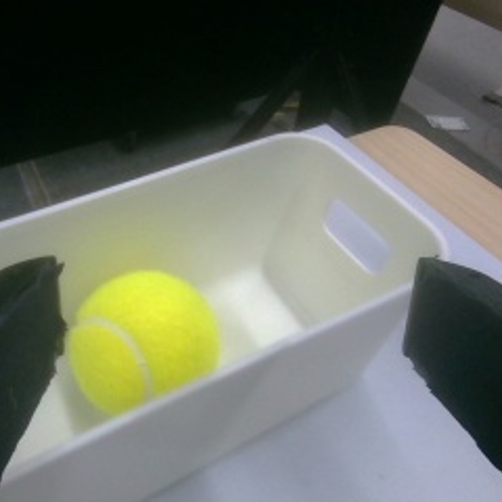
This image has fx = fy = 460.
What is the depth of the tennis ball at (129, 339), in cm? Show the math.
Real size ≈ 6.4 cm
Opposite edges: (71, 365), (207, 306)
Size in the image = √((207 - 71)² + (365 - 306)²) = 148 px
Distance from the camera = focal length × real size / size in the image = 460 × 6.4 / 148 = 19.9 cm
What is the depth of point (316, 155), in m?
0.221
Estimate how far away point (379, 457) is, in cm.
20.9
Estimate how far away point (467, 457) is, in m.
0.209
